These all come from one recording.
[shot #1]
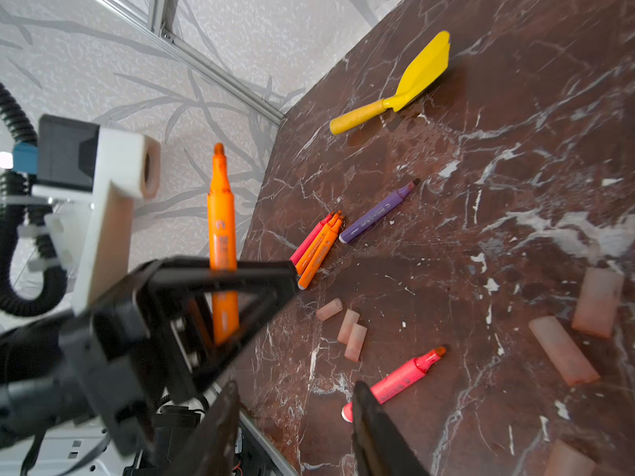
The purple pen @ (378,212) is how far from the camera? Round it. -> The purple pen @ (378,212) sits about 14 inches away.
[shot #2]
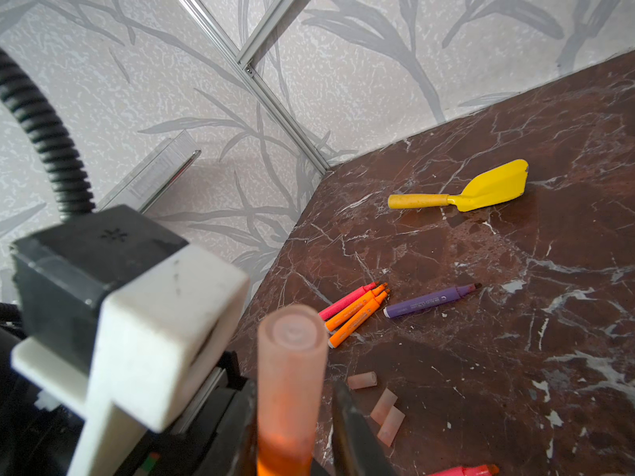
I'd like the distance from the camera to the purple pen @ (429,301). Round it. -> It's about 14 inches away.
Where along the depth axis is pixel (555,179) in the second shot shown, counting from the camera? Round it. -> Its depth is about 15 inches.
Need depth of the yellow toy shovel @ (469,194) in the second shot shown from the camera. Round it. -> 17 inches or so.
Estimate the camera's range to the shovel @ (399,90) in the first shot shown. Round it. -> About 16 inches from the camera.
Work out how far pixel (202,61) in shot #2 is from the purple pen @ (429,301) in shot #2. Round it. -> It comes to 30 inches.
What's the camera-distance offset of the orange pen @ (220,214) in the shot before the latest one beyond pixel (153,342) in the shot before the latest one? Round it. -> My estimate is 1 inch.
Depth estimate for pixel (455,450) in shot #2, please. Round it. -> It's about 10 inches away.
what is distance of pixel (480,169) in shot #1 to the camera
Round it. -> It's 11 inches away.
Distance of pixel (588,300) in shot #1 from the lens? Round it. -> Estimated at 7 inches.
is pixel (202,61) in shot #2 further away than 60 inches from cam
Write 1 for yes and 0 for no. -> 0
